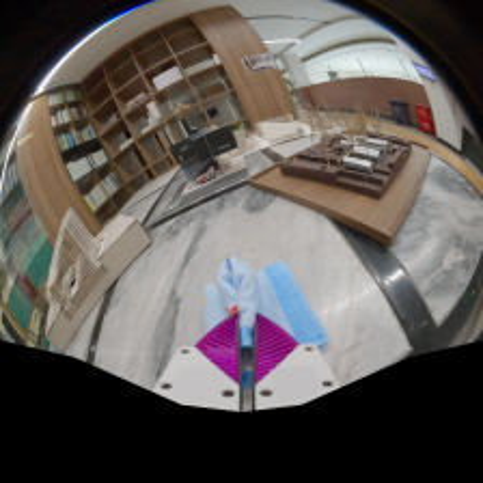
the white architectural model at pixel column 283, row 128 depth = 91.6 centimeters
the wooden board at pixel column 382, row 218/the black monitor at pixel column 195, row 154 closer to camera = the wooden board
